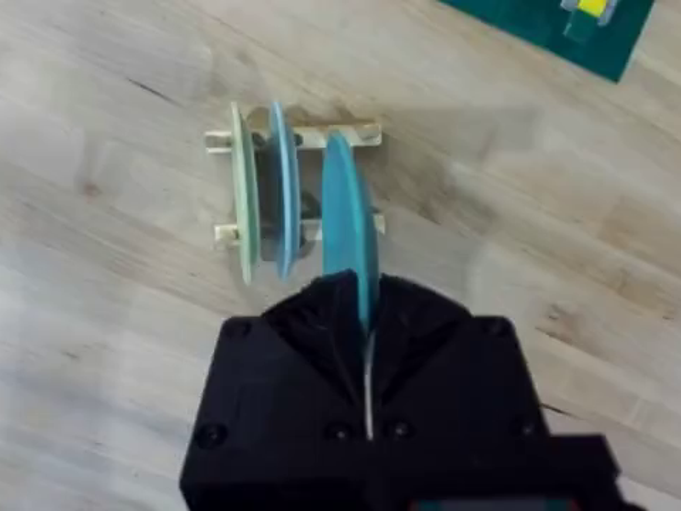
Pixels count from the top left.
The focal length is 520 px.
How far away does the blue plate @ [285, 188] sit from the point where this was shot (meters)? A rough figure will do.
0.28 meters
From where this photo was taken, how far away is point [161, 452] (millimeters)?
430 millimeters
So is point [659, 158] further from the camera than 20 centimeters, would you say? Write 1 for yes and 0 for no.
1
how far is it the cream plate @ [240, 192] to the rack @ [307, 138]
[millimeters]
102 millimeters
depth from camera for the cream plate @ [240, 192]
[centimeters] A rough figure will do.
29 centimeters
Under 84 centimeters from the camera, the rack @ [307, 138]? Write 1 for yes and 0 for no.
1
